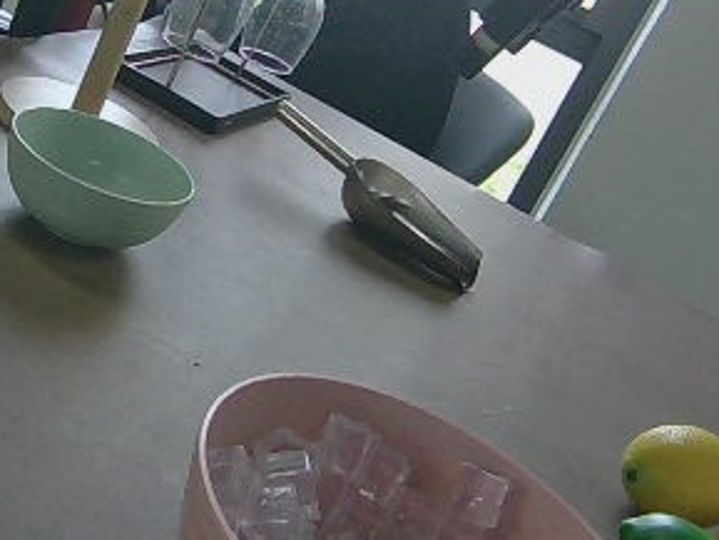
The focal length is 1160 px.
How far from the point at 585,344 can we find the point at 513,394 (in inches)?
7.63

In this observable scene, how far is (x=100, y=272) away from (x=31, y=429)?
194 millimetres

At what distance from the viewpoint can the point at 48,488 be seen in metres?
0.54

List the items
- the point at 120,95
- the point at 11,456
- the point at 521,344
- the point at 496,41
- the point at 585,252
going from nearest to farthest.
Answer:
the point at 11,456 → the point at 496,41 → the point at 521,344 → the point at 120,95 → the point at 585,252

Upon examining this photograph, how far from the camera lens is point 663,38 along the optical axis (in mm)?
2315

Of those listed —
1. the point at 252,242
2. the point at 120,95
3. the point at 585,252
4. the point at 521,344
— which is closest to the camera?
the point at 252,242

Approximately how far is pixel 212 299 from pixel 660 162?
1.75 metres

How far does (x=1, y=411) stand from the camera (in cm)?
56.8

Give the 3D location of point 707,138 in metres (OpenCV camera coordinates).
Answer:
(0.665, -0.259, 2.342)

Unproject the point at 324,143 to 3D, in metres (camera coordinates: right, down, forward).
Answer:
(-0.031, -0.116, 1.065)

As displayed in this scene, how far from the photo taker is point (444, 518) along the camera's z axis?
555 mm

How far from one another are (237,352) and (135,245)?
0.10 m

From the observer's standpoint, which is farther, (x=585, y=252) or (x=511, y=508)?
(x=585, y=252)

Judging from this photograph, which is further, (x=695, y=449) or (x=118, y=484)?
(x=695, y=449)

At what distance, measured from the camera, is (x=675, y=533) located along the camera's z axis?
705 mm

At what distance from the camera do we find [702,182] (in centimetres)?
236.6

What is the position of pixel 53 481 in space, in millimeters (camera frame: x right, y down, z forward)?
(-144, 100, 543)

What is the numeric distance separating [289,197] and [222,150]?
0.284ft

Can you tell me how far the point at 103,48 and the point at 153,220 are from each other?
0.23 meters

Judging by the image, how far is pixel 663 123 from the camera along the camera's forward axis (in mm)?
2358

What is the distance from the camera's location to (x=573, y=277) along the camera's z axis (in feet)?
3.98

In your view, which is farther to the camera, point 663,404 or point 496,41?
point 663,404

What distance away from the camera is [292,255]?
924 mm
